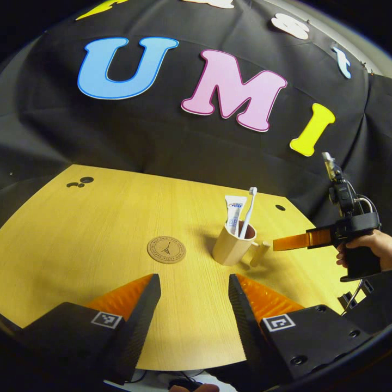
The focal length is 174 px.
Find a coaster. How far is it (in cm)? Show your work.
Pixel: (165, 249)
Endpoints: (147, 249), (186, 249)
Apparent size = 186 - 147 = 39 px
Actual size: about 9.0 cm
Depth = focal length * actual size / apparent size = 174 * 9.0 / 39 = 40.2 cm
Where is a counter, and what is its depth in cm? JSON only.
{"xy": [79, 228], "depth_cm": 35.0}
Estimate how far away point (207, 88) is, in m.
0.495
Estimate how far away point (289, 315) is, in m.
0.069
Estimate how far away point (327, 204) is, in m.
0.832
